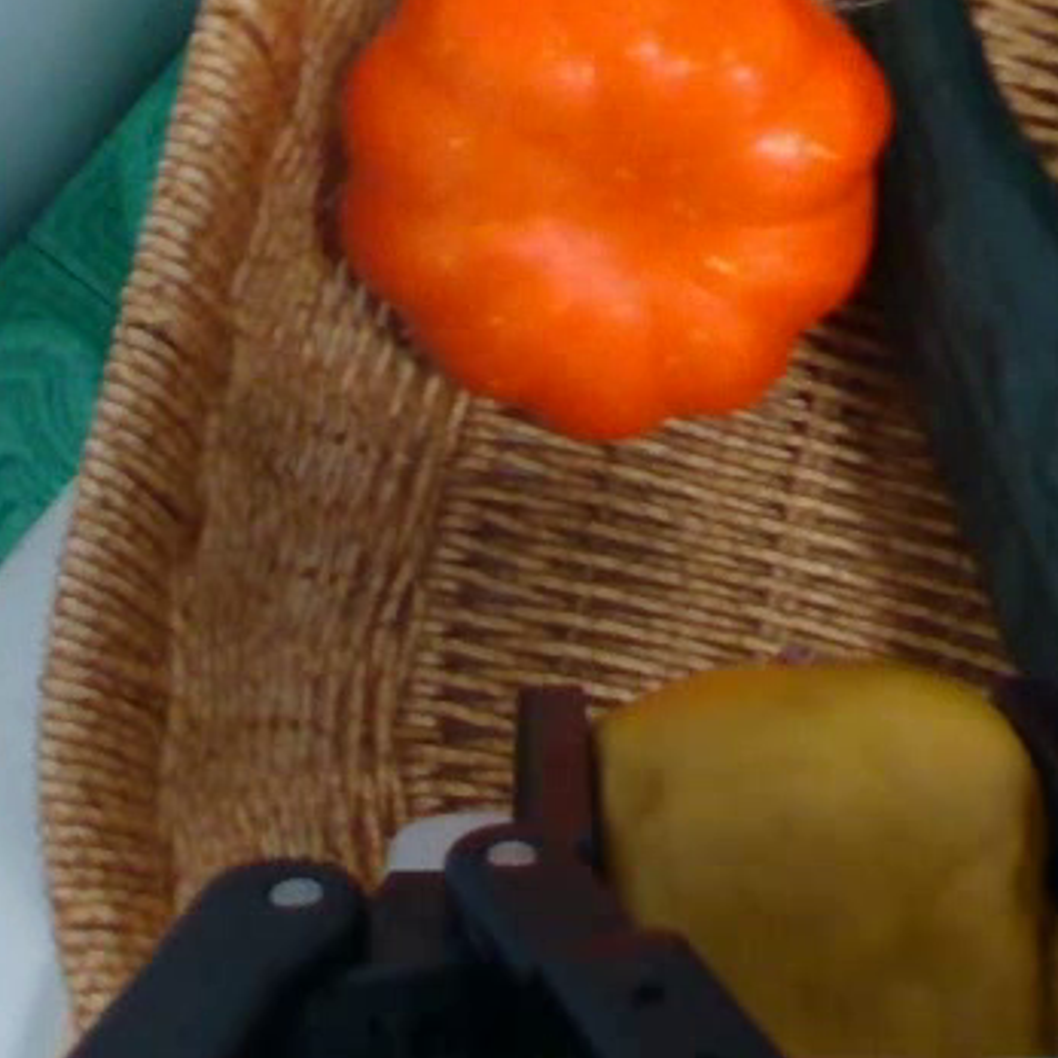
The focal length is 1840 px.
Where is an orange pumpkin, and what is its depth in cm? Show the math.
Position in the image: (614, 147)
Edges: (388, 18), (834, 310)
Size in the image = √((834 − 388)² + (310 − 18)²) = 533 px
Physical size ≈ 8.3 cm
Depth = focal length × physical size / size in the image = 1840 × 8.3 / 533 = 28.7 cm
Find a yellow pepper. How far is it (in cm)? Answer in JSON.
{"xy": [827, 849], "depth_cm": 16.5}
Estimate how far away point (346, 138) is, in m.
0.289
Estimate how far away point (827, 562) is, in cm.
32.3
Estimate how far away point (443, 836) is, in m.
0.163
